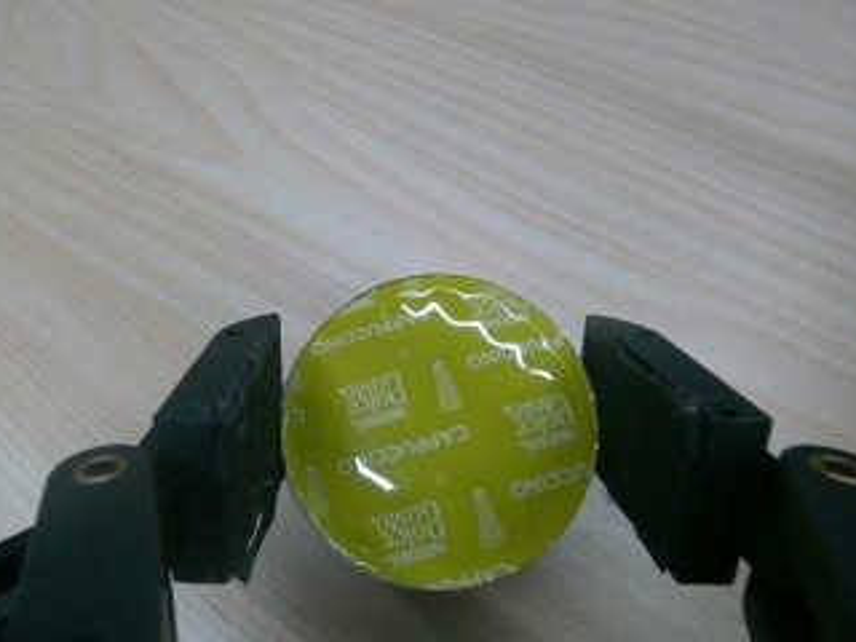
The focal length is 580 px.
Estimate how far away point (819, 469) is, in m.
0.063
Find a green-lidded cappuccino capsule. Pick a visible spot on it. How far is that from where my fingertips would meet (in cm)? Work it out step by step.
Where the fingertips would meet: at (427, 354), depth ≈ 11.2 cm
Green-lidded cappuccino capsule: at (442, 432), depth ≈ 8.0 cm
Ahead = object depth − fingertip depth = 8.0 − 11.2 = -3.2 cm
Right of the fingertips ≈ 0.0 cm
Down from the fingertips ≈ 0.9 cm
Straight-line distance = √(ahead² + right² + down²) = √((-3.2)² + 0.0² + 0.9²) = 3.3 cm
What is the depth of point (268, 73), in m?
0.192
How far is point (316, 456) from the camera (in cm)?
8.2
